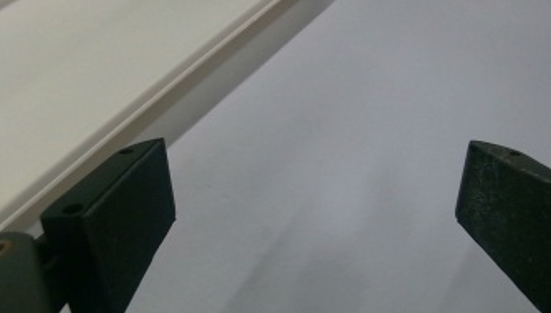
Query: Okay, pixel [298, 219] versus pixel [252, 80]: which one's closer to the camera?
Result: pixel [298, 219]
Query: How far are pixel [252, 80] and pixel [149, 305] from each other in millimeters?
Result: 119 millimetres
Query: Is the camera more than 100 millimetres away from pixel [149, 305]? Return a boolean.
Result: true
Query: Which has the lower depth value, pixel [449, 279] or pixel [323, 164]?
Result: pixel [449, 279]
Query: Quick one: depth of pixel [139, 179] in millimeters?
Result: 87 millimetres
